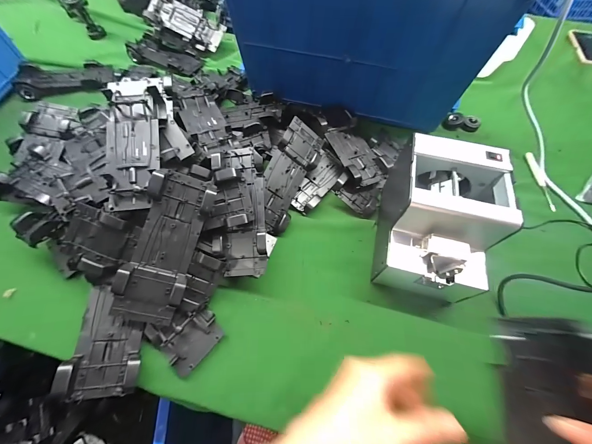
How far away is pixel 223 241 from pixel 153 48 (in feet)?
2.038

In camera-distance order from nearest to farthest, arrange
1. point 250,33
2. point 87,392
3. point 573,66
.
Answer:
point 87,392
point 250,33
point 573,66

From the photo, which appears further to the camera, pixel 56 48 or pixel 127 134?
pixel 56 48

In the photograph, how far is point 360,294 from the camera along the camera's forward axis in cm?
38.1

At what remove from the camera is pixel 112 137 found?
0.346 meters

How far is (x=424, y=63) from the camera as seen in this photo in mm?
438

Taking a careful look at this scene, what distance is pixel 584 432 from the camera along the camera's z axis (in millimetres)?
193

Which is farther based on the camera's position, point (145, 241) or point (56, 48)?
point (56, 48)

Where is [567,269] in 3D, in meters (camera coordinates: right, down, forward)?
(0.459, 0.080, 0.425)

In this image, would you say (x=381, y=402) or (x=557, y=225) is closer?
(x=381, y=402)

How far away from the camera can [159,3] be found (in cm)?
63.7

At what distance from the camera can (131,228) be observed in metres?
0.326

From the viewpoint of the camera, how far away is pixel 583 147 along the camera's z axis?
20.58 inches

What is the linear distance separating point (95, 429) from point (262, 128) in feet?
2.223

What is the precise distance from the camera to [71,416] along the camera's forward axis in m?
0.493

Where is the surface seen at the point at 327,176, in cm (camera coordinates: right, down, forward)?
(6.0, -8.7, 47.5)

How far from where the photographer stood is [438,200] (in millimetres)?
333

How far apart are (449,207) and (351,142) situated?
0.221 metres

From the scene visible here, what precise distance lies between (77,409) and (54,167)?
1.535 ft

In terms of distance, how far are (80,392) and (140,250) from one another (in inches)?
6.76

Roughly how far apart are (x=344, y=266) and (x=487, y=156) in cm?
24.2

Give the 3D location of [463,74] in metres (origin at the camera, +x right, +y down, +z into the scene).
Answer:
(0.275, -0.241, 0.412)

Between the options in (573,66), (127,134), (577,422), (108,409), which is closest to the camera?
(577,422)
